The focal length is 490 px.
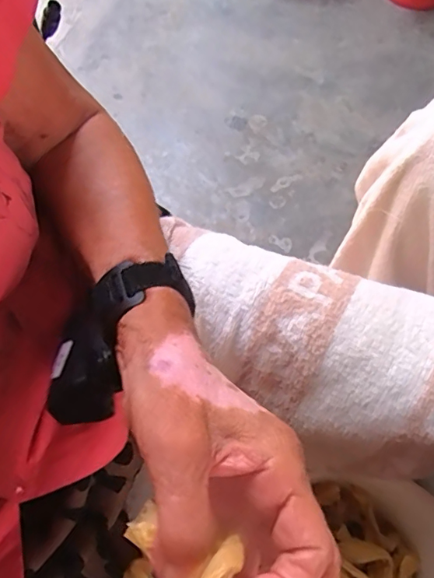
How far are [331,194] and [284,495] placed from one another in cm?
91.9

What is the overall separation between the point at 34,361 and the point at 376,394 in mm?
229

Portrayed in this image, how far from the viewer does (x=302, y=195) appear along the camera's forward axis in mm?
1037

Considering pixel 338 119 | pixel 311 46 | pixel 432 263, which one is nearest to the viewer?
pixel 432 263

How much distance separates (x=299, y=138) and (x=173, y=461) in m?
1.061

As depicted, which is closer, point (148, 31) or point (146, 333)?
point (146, 333)

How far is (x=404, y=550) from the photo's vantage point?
24.08 inches

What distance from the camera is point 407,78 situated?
121.6 centimetres

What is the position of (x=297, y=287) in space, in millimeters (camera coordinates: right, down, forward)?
(59, -1, 355)

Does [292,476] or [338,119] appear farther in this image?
[338,119]

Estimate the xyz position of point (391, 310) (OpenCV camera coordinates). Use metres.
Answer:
(0.126, 0.015, 0.344)

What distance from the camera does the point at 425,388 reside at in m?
0.329

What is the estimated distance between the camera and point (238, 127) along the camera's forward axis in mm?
1149

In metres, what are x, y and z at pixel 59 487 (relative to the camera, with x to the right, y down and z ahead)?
(-0.099, 0.126, 0.317)

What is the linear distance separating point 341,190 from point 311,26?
62.3 centimetres

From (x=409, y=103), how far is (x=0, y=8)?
110.6cm

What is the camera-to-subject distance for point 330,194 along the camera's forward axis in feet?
3.417

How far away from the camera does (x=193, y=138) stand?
3.729 feet

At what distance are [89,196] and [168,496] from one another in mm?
198

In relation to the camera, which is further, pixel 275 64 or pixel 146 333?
pixel 275 64

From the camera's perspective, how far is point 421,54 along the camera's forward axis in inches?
51.06

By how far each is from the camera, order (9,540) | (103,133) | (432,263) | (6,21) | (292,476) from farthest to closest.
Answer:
(432,263), (103,133), (9,540), (6,21), (292,476)

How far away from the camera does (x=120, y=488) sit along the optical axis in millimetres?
359
